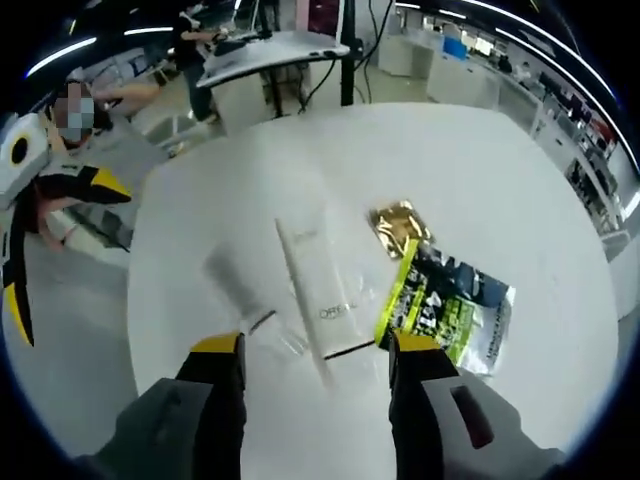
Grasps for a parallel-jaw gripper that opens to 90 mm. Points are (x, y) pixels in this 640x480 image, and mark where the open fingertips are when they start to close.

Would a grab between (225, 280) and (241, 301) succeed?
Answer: No

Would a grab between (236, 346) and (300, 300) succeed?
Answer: Yes

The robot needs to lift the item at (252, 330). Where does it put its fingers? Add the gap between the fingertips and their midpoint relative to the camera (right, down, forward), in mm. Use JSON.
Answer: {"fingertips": [[258, 313], [277, 336]], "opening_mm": 28, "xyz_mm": [-43, 73, 173]}

